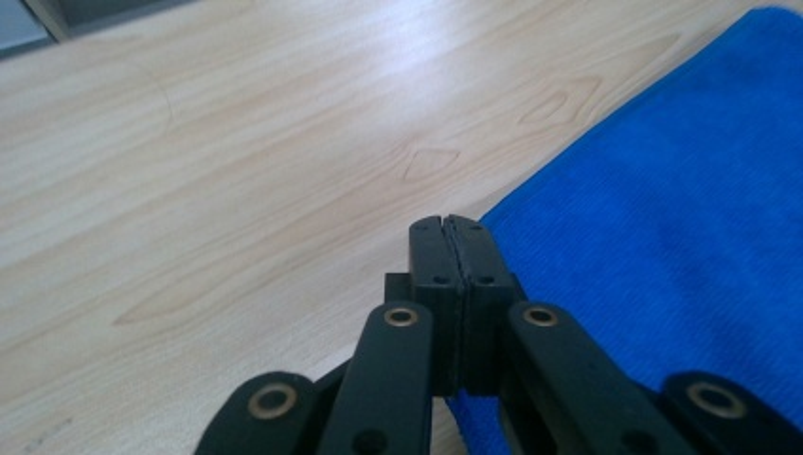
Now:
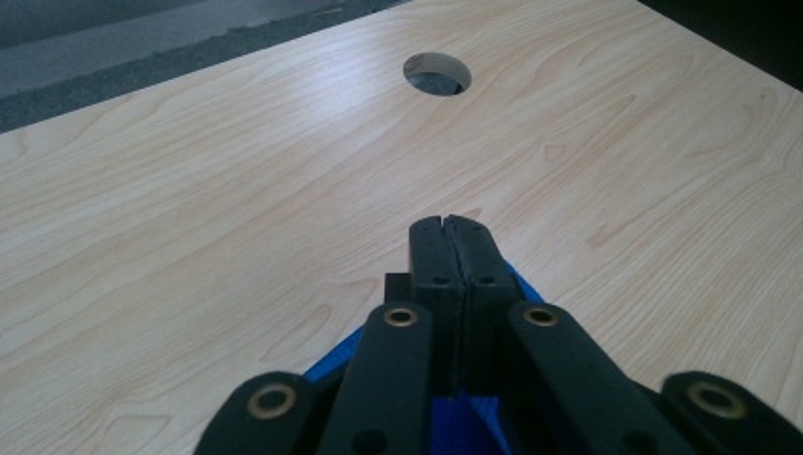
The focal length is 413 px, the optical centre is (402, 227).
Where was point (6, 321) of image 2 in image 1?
[317, 90]
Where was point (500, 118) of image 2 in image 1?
out of view
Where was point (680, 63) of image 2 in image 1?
out of view
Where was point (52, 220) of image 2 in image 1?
[326, 32]
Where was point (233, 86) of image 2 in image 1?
out of view
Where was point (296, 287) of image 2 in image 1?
[533, 79]
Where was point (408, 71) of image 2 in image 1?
out of view
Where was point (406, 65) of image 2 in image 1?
out of view
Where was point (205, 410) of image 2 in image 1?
[484, 151]
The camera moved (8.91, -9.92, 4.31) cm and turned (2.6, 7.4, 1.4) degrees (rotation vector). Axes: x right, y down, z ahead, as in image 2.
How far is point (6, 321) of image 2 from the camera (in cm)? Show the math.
In image 1: (317, 90)
Lens distortion: small
With the camera's turn undone = (317, 90) rotated by (-2.6, -7.4, -1.4) degrees = (258, 109)
Disparity in x = 258 - 6 = 252 px
Pixels from centre = 258 - 402 = -144 px
Depth = (focal length · move right - pixels from centre · move ahead) / disparity = (413 · 8.91 - (-144) · 4.31) / 252 = (3679.83 - (-620.64)) / 252 = 4300.47 / 252 = 17.1 cm
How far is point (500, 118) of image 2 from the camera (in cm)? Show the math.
In image 1: out of view, so can't triangulate
Depth by eye ≈ 27.3 cm
